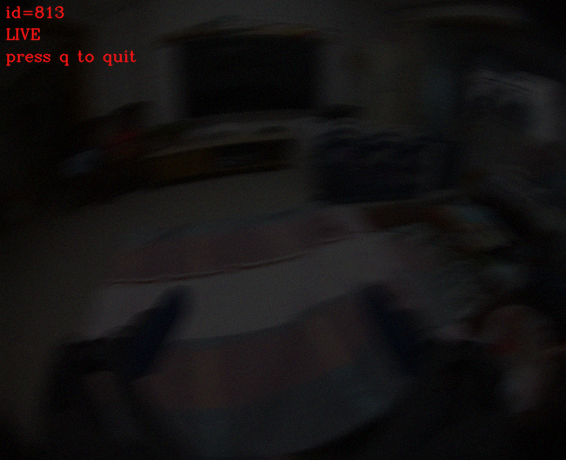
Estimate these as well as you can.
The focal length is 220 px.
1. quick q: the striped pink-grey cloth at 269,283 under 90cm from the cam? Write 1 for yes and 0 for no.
1
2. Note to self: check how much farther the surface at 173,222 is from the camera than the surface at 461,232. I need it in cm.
106cm
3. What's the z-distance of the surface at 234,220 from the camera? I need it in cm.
58cm
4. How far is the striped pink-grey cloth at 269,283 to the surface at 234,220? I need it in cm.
24cm
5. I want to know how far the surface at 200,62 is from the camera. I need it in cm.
179cm
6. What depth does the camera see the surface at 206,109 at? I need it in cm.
213cm
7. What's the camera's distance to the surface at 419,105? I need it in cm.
201cm
